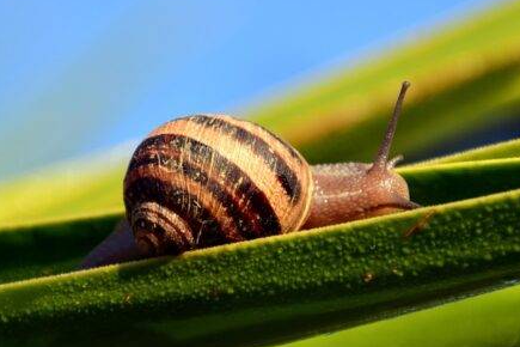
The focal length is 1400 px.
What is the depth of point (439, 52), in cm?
24.7
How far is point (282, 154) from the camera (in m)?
0.217
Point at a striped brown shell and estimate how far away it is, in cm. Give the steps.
Location: (214, 184)
Edges: (126, 194), (310, 175)
Size in pixels = √((310 − 126)² + (194 − 175)²) = 185 px
True size ≈ 2.8 cm
Depth = focal length × true size / size in pixels = 1400 × 2.8 / 185 = 21.2 cm
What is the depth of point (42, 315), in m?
0.166
